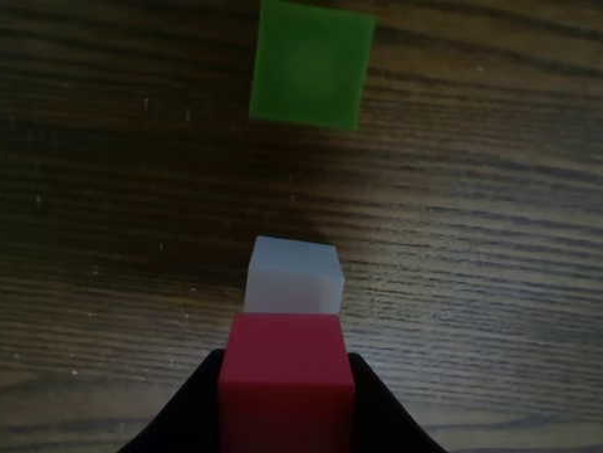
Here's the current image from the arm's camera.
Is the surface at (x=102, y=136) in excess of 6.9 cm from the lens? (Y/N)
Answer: Y.
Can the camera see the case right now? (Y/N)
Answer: N.
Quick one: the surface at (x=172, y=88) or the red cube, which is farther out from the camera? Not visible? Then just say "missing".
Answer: The surface at (x=172, y=88).
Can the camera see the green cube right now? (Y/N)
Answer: Y.
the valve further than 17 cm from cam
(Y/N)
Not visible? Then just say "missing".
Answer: missing
